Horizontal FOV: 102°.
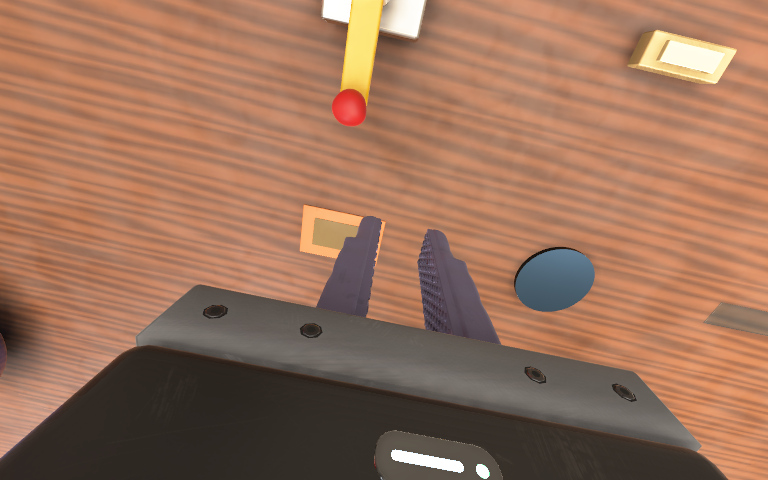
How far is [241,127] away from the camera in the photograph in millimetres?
269

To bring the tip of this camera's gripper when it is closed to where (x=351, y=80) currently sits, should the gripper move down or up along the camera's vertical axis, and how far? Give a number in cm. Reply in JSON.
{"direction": "up", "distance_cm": 10.1}

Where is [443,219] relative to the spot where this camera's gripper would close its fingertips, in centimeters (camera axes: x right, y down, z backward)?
(4.7, -2.1, -11.1)

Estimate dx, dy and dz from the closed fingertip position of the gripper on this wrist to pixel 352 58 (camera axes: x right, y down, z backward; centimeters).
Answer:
(-2.9, -11.2, -0.5)

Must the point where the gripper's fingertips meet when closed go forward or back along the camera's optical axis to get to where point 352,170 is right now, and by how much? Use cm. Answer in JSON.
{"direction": "forward", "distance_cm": 9.5}

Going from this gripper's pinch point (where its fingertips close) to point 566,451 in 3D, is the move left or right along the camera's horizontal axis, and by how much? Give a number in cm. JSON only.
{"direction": "right", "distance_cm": 2.1}

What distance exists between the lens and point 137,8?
234 millimetres

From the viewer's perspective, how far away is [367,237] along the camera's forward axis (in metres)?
0.148

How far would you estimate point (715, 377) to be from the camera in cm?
36.7

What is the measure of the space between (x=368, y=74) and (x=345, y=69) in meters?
0.015

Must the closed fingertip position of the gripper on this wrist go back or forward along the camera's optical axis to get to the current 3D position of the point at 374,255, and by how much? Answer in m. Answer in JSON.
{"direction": "back", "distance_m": 0.052}

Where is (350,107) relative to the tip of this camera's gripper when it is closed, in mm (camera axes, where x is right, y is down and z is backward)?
(-30, -80, 0)

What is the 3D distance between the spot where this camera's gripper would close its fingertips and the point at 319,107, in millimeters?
147

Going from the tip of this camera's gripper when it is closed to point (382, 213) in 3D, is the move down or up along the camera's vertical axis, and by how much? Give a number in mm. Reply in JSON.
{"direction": "up", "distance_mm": 26}

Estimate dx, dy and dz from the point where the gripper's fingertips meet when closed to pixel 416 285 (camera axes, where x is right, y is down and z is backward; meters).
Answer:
(0.025, 0.048, -0.147)

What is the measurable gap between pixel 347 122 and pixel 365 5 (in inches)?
2.53

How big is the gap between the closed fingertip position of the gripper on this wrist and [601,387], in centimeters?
12.6

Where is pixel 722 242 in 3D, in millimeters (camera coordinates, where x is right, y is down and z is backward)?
(317, 2, -291)

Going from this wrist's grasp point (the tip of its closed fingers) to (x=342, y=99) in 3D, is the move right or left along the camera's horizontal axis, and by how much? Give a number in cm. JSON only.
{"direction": "left", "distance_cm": 3.4}
